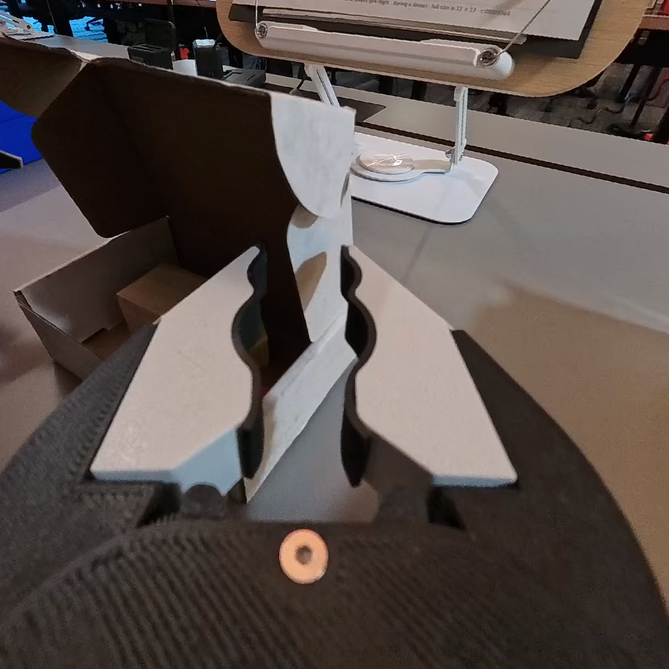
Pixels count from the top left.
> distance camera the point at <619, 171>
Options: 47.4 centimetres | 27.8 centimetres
47.4 centimetres
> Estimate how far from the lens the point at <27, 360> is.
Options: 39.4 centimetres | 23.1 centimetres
23.1 centimetres
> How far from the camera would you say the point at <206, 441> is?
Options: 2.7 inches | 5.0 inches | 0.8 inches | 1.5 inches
2.7 inches
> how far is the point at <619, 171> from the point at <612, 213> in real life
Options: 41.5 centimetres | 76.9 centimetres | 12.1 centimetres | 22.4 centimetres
12.1 centimetres
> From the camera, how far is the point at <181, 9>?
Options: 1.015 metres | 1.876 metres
1.876 metres
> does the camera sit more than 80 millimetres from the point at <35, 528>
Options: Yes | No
No
